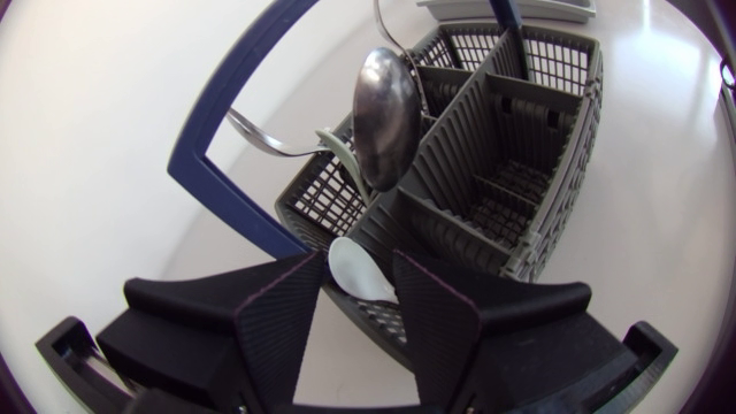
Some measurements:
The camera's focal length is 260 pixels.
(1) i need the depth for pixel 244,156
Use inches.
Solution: Somewhere near 23.2 in.
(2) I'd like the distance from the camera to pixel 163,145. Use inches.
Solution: Its depth is about 19.3 in.
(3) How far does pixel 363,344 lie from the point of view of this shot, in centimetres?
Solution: Close to 20.5 cm.
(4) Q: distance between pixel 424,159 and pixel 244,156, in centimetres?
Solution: Best guess: 54.6 cm.
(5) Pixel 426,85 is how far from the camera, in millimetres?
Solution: 201 mm or so.
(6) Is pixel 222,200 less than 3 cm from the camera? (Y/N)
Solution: N
